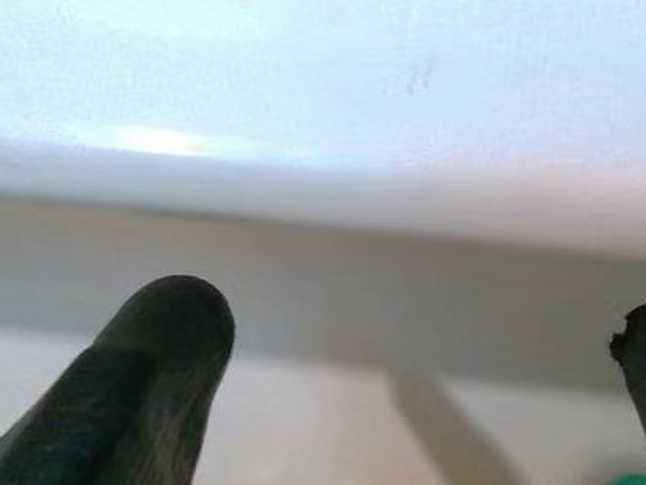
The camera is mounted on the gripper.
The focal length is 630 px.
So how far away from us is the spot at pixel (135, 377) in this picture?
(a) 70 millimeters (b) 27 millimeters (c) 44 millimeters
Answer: a
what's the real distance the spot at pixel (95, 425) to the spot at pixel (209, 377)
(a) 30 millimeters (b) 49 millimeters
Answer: a
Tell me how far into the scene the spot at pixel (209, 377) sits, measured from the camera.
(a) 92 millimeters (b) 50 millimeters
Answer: a
